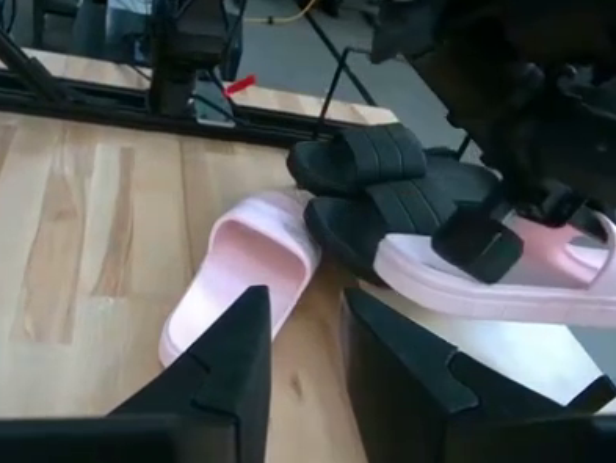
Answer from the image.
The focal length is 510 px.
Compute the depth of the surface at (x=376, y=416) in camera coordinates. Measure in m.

0.084 m.

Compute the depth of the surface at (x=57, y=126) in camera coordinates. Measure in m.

0.578 m.

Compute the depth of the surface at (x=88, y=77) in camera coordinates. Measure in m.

0.681 m.

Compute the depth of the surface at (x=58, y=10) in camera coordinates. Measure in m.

2.683 m.

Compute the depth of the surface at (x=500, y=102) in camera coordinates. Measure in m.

0.290 m.

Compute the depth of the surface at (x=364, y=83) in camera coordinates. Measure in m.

3.549 m.

